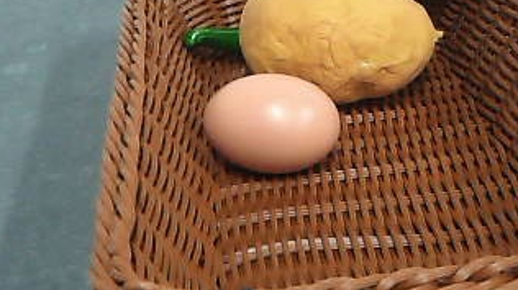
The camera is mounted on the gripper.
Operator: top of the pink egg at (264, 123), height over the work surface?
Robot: It reaches 5.0 cm.
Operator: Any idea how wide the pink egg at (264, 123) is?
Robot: It's about 5.8 cm across.
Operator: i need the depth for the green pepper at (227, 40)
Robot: Roughly 40.2 cm.
